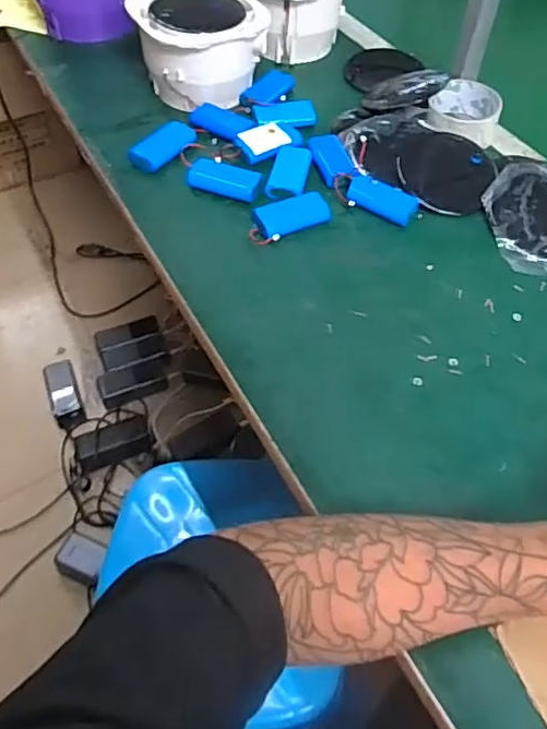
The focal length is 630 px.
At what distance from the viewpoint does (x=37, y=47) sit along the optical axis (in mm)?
803

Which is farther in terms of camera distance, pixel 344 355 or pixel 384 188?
pixel 384 188

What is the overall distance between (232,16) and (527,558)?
1.995 ft

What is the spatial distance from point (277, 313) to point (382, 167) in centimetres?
21.7

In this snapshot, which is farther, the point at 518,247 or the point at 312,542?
the point at 518,247

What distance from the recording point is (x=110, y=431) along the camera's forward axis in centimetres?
129.2

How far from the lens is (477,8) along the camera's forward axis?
0.597 meters

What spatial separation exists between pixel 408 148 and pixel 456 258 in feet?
0.507

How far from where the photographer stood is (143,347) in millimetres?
1429

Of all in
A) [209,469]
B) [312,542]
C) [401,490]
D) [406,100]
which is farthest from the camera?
[209,469]

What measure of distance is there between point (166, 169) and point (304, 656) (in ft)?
1.473

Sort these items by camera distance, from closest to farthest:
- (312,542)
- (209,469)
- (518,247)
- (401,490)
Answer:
1. (312,542)
2. (401,490)
3. (518,247)
4. (209,469)

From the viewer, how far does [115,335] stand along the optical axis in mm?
1443

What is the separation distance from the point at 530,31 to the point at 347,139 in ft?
1.843

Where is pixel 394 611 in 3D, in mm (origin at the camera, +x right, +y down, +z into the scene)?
(67, 126, 361)

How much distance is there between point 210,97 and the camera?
68.8cm

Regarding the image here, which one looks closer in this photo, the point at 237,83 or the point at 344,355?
the point at 344,355

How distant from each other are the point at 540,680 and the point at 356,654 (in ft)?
0.360

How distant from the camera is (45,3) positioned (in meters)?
0.747

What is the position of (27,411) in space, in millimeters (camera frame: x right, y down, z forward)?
(-498, 77, 1405)

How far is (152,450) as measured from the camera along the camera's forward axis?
1.297 meters

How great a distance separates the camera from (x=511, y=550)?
35.7 cm

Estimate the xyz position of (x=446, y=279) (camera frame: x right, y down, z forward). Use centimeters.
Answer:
(15.8, -7.9, 55.0)
